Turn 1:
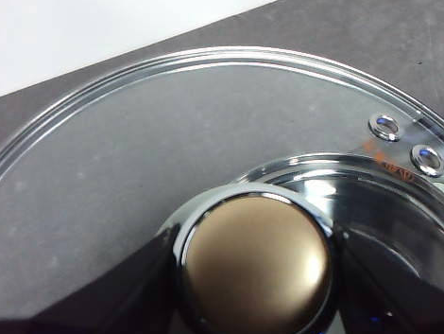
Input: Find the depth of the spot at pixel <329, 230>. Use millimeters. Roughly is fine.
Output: Approx. 117 millimetres.
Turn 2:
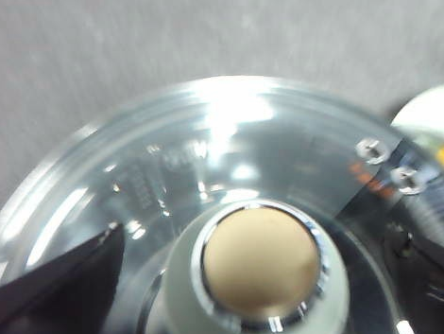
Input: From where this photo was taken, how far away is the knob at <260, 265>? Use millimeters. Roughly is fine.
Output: Approx. 141 millimetres.
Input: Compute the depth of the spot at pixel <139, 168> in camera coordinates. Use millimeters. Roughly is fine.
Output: Approx. 253 millimetres.
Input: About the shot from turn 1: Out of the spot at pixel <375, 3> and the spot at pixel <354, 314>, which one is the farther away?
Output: The spot at pixel <375, 3>.
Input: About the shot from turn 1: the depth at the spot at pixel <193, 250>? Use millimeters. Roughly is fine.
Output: Approx. 110 millimetres.
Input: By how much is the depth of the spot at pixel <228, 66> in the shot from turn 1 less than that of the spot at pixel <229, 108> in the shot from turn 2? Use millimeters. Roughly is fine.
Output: 58 millimetres.
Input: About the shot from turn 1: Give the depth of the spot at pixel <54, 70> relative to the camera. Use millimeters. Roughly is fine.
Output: Approx. 719 millimetres.
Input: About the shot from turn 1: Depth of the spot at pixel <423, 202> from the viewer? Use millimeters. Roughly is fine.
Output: Approx. 166 millimetres.
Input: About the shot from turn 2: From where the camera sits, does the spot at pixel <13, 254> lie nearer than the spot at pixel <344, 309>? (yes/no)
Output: No.
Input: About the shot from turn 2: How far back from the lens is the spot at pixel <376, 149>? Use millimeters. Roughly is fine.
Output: Approx. 235 millimetres.
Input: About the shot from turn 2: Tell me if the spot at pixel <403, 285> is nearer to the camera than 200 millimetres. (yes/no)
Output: Yes.
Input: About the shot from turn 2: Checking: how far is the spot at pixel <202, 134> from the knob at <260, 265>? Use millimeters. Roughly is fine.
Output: Approx. 133 millimetres.
